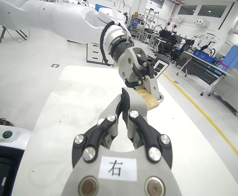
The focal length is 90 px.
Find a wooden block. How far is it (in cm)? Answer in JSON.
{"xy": [149, 102], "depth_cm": 14.5}
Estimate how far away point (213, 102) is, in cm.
203.4
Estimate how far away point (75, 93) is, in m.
0.38
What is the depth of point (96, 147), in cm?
6.1
